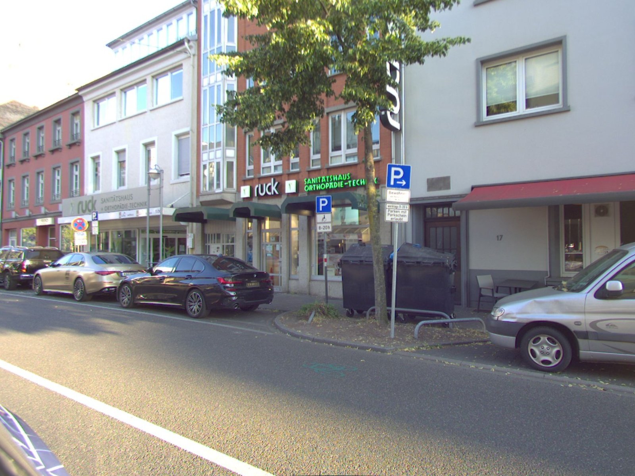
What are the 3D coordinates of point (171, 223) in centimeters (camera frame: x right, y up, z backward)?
(-598, 59, -1661)

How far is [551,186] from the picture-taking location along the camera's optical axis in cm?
826

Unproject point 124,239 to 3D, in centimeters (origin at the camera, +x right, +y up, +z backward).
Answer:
(-1110, -8, -2339)

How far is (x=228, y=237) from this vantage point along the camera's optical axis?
656 inches

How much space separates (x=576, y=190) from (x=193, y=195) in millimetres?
13628

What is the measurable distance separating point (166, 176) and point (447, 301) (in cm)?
1409

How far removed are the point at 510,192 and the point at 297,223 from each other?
7.34 meters

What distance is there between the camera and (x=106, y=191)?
67.7ft

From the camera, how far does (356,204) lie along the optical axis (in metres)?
10.3

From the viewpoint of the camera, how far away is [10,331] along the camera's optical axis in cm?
738

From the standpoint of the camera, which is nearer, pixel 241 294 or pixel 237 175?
pixel 241 294

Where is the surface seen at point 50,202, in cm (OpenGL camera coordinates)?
(-1597, 206, -2453)

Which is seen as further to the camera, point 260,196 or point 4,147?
point 4,147

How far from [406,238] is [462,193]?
1883 mm

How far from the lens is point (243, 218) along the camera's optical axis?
13.4 metres

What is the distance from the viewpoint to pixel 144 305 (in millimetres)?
10244

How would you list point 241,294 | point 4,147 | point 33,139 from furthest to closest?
point 4,147 > point 33,139 > point 241,294

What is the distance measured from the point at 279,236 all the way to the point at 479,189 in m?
6.87

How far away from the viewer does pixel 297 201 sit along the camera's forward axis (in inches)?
451

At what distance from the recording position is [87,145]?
72.0ft

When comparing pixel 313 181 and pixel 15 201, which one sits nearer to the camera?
pixel 313 181

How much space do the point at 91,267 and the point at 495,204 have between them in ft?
37.4

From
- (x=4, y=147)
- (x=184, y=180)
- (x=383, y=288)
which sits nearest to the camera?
(x=383, y=288)
